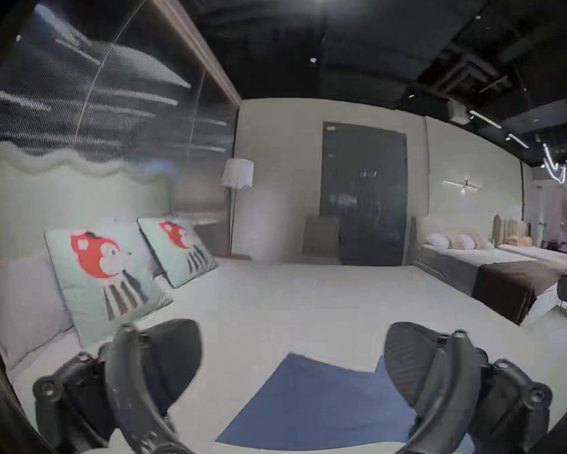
I want to know how far the point at (242, 91) is from the camera. Roughly is fine. Answer in a sentence. -> The point at (242, 91) appears at a camera distance of 9 feet.
Looking at this photo, is the point at (182, 102) or the point at (429, 109) farther from where the picture was taken? Answer in a sentence. -> Out of the point at (182, 102) and the point at (429, 109), the one further from the camera is the point at (429, 109).
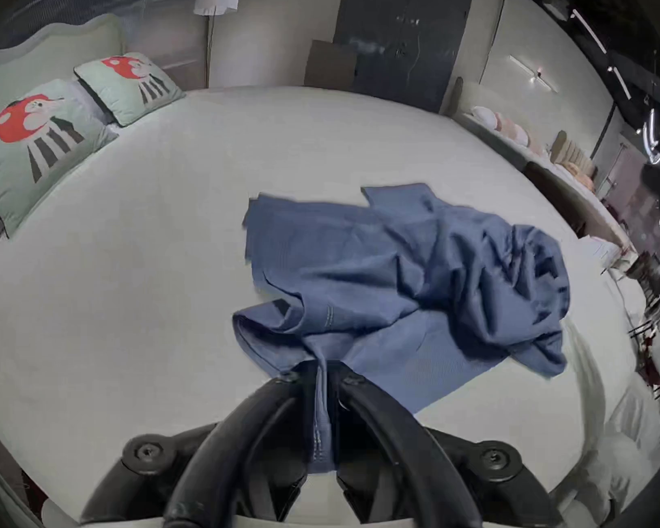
Looking at this photo, is the point at (352, 343) or the point at (339, 136) farther from where the picture was taken? Answer in a sentence. -> Out of the point at (352, 343) and the point at (339, 136), the one further from the camera is the point at (339, 136).
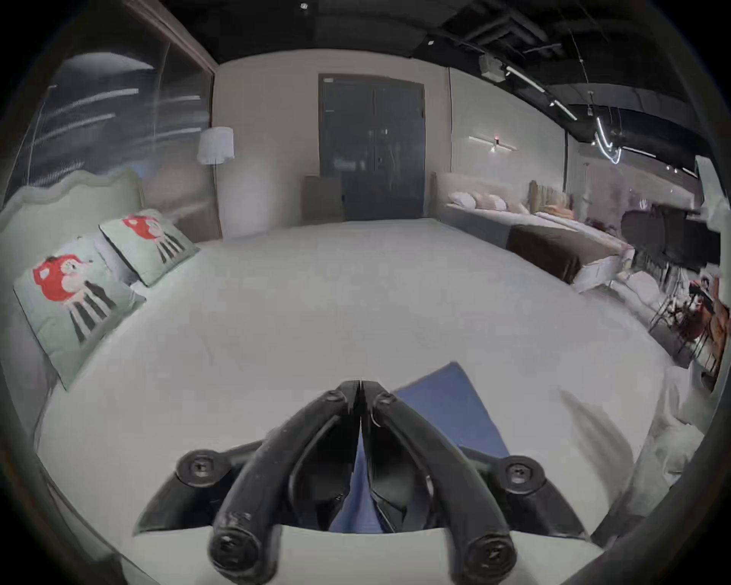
Looking at this photo, is the point at (525, 240) or the point at (490, 159) farther from where the picture was taken? Answer in a sentence. -> Out of the point at (525, 240) and the point at (490, 159), the one further from the camera is the point at (490, 159).
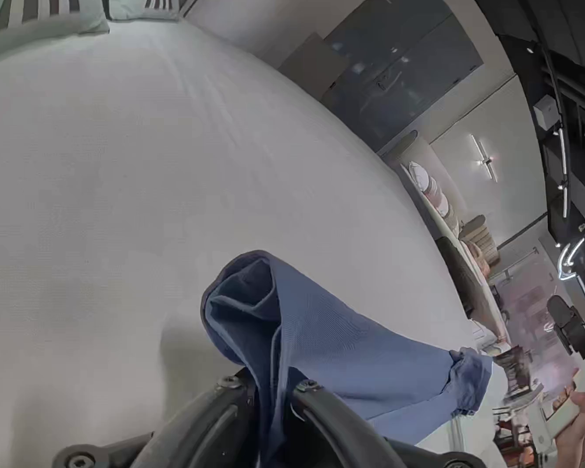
Looking at this photo, is the point at (137, 74) or the point at (343, 125) farther from where the picture was taken? Answer in a sentence. -> Out of the point at (137, 74) and the point at (343, 125), the one further from the camera is the point at (343, 125).
